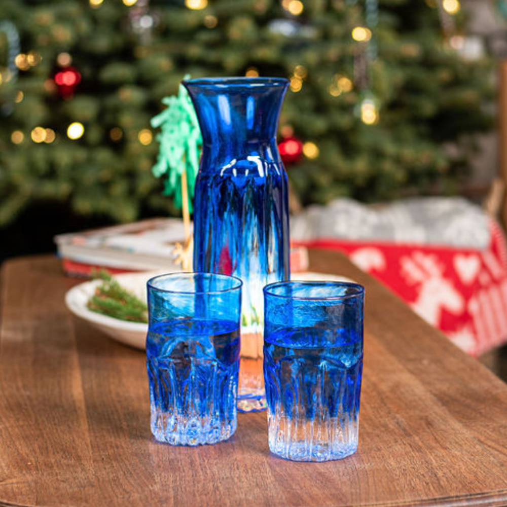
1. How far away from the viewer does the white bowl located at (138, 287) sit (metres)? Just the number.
1.27
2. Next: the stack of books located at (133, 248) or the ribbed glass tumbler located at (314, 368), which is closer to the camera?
ribbed glass tumbler
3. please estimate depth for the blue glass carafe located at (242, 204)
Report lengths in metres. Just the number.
0.99
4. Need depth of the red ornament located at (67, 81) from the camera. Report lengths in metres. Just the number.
2.42
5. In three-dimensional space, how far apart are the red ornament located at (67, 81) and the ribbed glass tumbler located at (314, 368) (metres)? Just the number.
1.62
